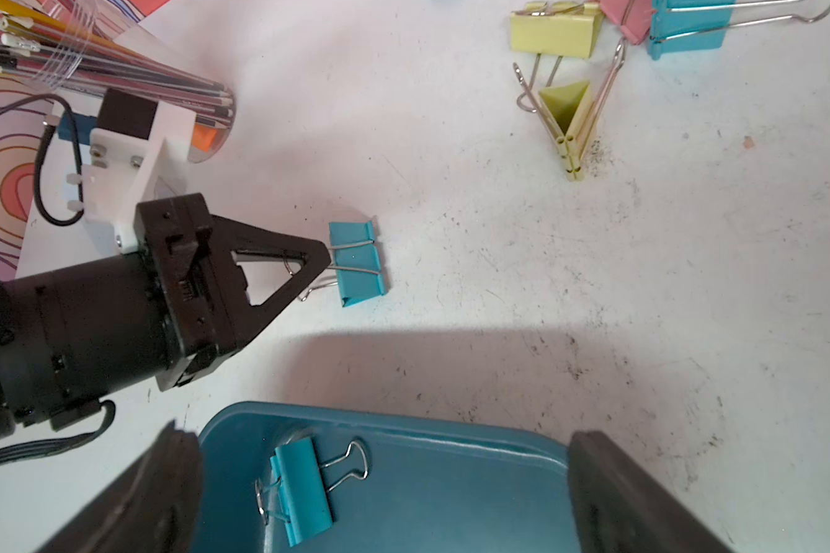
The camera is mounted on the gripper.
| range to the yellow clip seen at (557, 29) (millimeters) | 263 |
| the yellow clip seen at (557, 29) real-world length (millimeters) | 54 |
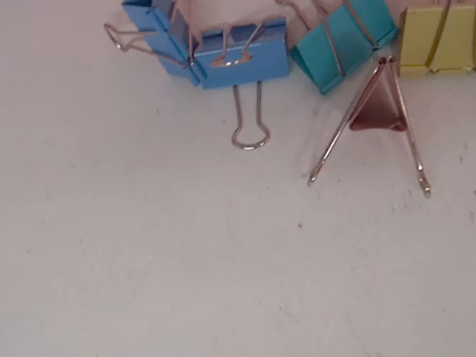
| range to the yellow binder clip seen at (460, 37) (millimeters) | 252 |
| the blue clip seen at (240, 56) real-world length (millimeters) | 51 |
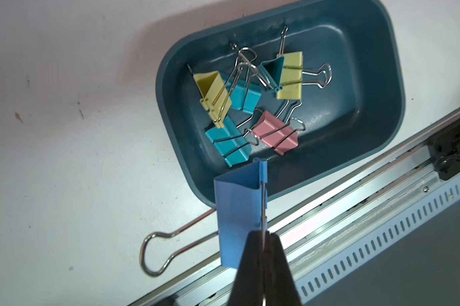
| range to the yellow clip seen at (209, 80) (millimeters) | 212 |
